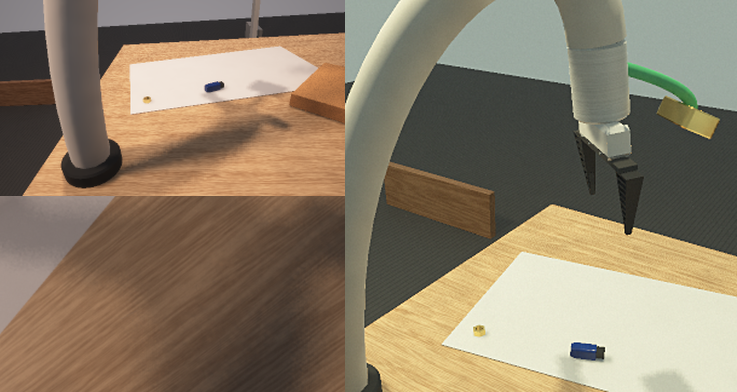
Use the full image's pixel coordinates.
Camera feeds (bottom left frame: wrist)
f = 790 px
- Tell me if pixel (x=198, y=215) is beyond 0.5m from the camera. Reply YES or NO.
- NO
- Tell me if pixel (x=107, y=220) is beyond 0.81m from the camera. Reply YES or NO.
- NO
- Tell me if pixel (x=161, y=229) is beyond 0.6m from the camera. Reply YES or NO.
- NO
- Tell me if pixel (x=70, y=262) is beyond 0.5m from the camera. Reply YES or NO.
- NO
